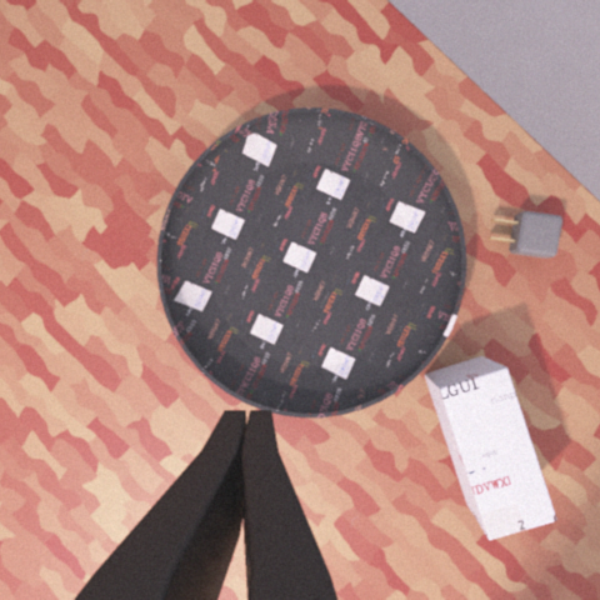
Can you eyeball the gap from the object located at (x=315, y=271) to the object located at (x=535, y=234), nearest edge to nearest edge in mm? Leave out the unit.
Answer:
24
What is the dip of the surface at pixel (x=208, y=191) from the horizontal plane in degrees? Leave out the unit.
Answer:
29
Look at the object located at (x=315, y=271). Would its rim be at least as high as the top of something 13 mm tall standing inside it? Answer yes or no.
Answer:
Yes
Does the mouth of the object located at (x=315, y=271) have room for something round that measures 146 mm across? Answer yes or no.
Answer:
Yes
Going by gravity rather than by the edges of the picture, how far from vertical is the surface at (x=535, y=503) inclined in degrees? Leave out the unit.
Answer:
90
